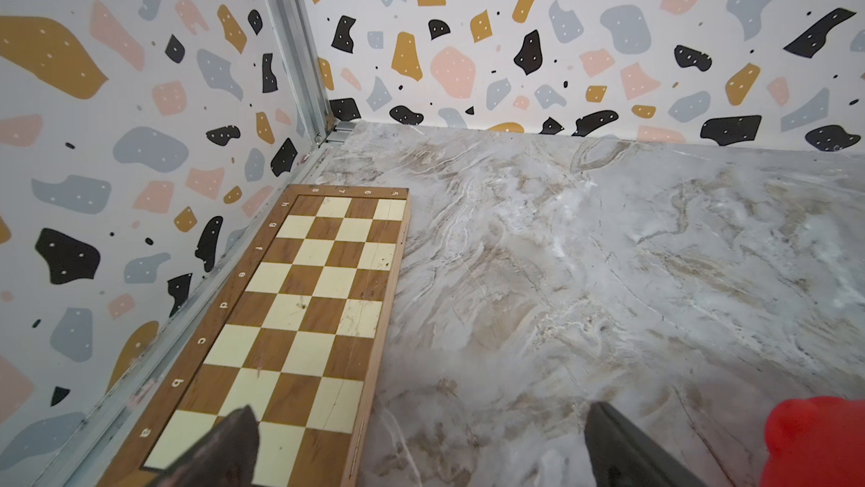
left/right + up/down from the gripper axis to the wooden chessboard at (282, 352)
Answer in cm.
8.6 left, 6.5 down
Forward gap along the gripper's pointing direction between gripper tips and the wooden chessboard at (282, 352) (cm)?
8.9
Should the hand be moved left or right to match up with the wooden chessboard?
left
